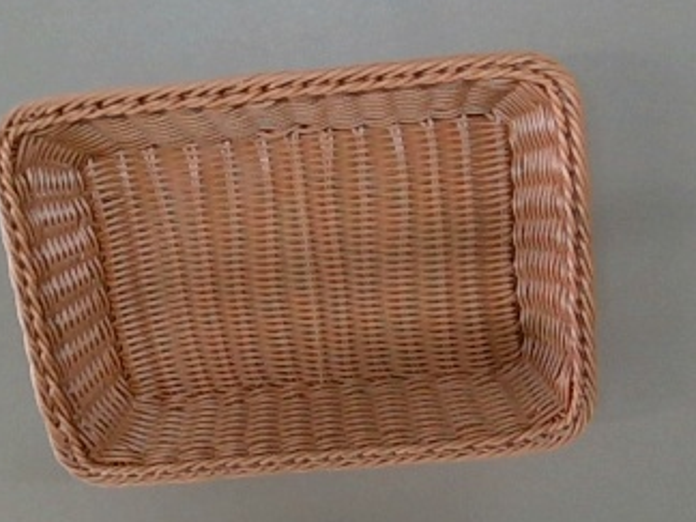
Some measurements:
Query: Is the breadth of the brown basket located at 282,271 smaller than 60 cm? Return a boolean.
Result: true
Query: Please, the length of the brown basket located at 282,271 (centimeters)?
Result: 33.6 cm
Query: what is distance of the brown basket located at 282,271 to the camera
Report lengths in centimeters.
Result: 54.8 cm
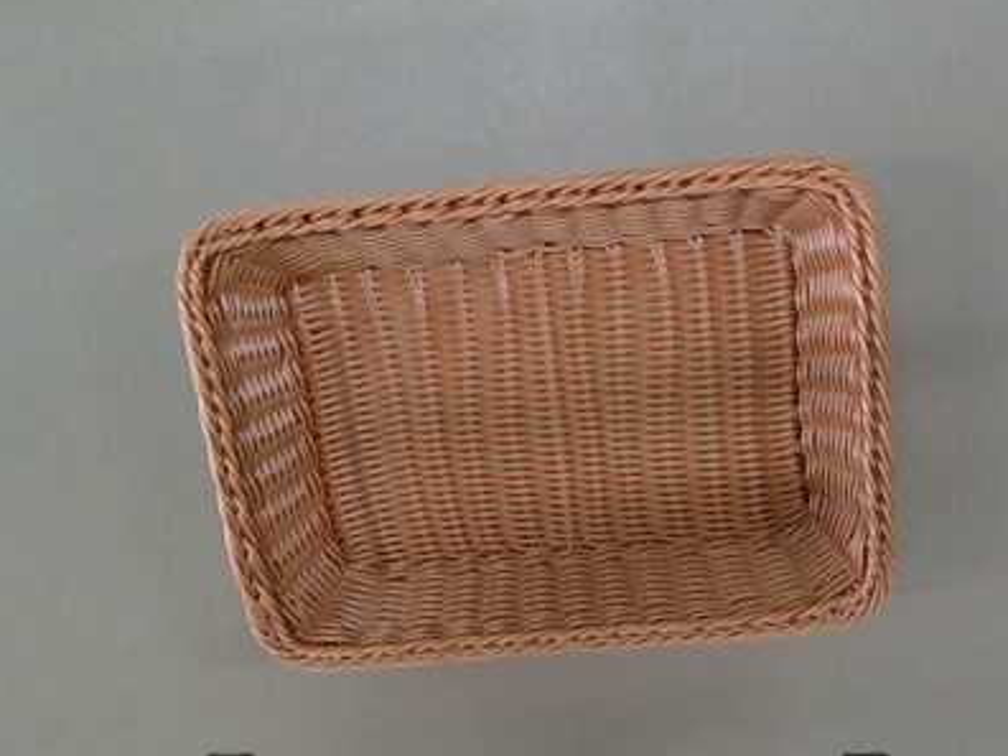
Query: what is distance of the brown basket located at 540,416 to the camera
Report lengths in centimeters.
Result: 54.8 cm
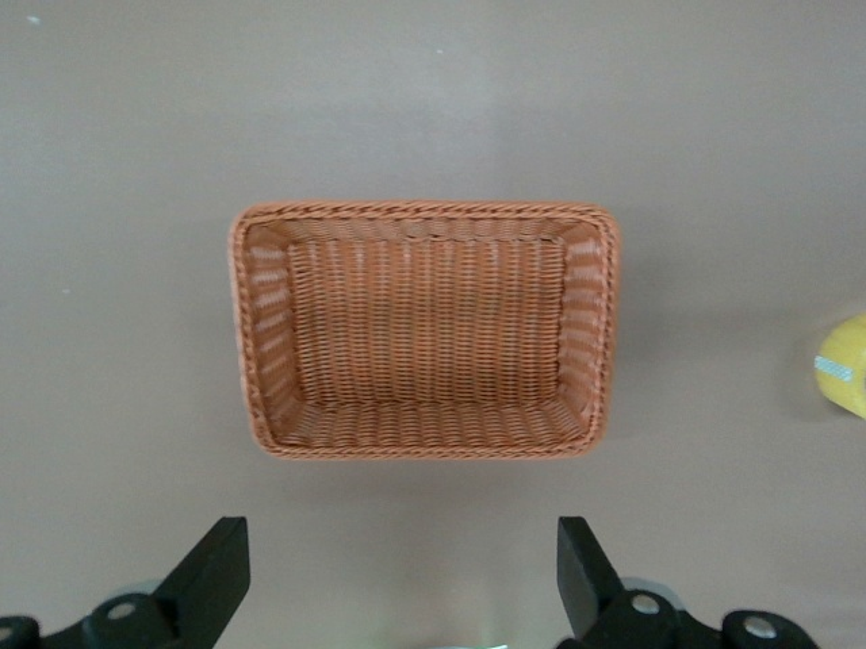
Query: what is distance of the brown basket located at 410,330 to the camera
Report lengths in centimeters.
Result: 53.2 cm
